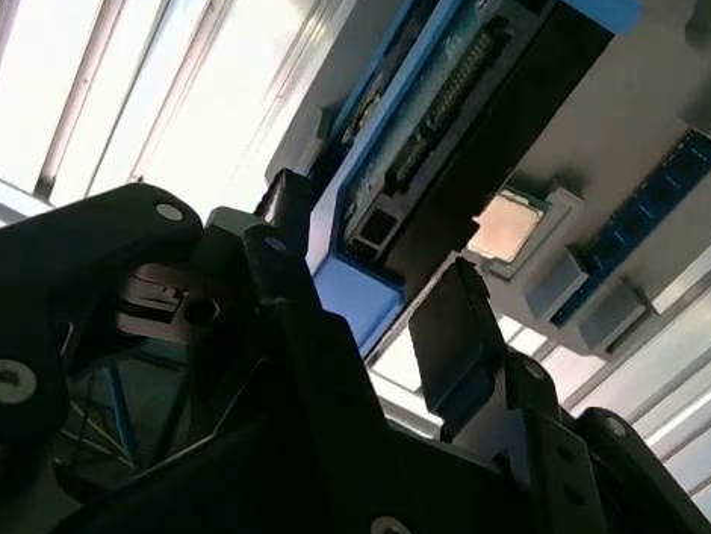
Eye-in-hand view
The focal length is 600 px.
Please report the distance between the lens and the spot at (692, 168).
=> 26.1 centimeters
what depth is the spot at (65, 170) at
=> 29.6 centimeters
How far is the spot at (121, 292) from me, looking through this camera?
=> 10.0 centimeters
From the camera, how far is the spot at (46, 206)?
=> 30.4 centimeters
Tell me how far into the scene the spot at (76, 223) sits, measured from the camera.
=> 9.4 centimeters
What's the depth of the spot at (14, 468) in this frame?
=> 6.2 centimeters
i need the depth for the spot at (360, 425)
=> 8.0 centimeters
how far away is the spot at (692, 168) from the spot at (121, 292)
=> 24.8 centimeters
